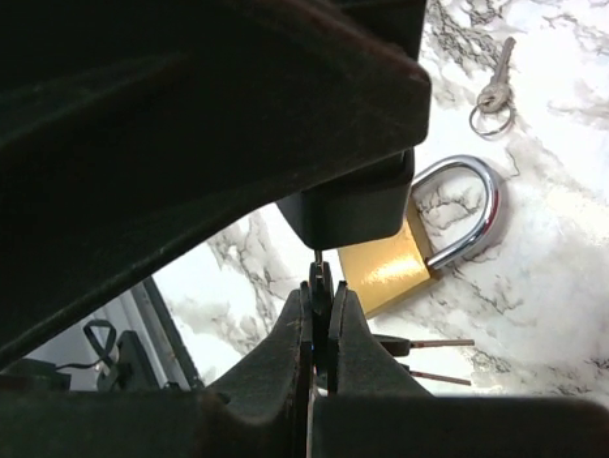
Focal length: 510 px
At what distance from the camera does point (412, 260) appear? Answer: About 0.264 m
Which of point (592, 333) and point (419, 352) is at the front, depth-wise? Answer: Point (592, 333)
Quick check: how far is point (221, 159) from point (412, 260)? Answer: About 0.212 m
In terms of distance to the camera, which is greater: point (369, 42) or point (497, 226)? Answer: Point (497, 226)
